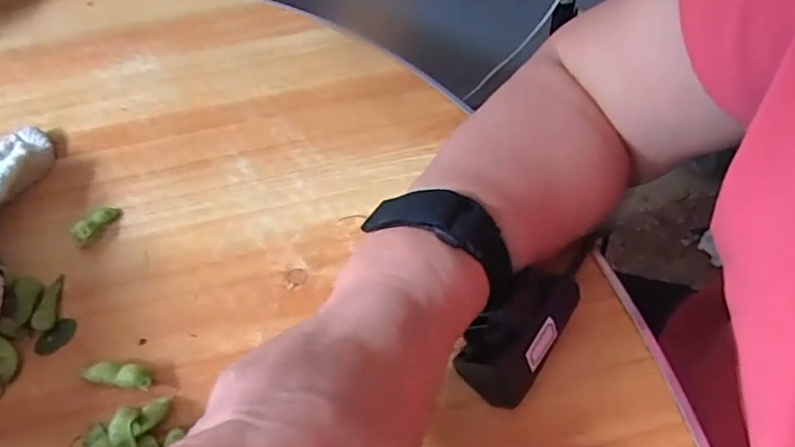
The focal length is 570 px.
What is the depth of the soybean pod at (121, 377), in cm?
30.4
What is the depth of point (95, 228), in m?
0.368
